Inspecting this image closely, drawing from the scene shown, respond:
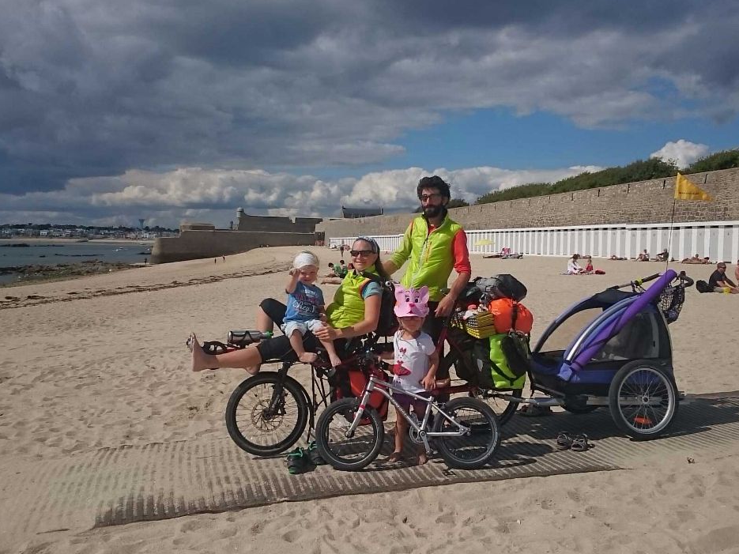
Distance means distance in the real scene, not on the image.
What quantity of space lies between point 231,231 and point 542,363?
225 ft

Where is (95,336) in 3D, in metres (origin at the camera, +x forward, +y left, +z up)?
(11.99, 5.46, -1.18)

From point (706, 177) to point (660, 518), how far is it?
22142 mm

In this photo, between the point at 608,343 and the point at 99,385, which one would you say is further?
the point at 99,385

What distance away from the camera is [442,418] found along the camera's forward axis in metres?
4.41

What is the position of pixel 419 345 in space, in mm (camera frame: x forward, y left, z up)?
(4367, -361, -498)

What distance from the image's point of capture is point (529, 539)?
331 centimetres

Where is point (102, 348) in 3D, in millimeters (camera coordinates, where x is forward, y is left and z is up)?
(10467, 4645, -1250)

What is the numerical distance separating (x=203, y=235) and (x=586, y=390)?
67769 millimetres

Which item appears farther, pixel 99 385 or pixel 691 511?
pixel 99 385

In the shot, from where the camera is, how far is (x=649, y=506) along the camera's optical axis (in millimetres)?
3535

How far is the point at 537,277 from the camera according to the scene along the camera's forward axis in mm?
18381

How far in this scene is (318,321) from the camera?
4.48m

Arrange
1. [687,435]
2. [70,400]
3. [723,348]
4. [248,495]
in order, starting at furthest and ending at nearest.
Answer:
[723,348] → [70,400] → [687,435] → [248,495]

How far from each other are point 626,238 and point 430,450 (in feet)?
65.6

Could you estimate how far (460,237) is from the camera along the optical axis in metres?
4.58

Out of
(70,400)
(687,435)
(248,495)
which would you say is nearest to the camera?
(248,495)

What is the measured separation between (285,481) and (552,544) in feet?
5.95

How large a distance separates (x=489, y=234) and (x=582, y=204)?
17.1 ft

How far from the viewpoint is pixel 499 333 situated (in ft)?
15.2

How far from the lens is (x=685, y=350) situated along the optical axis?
8.62 m

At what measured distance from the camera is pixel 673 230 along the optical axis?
19910mm

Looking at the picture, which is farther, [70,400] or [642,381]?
[70,400]
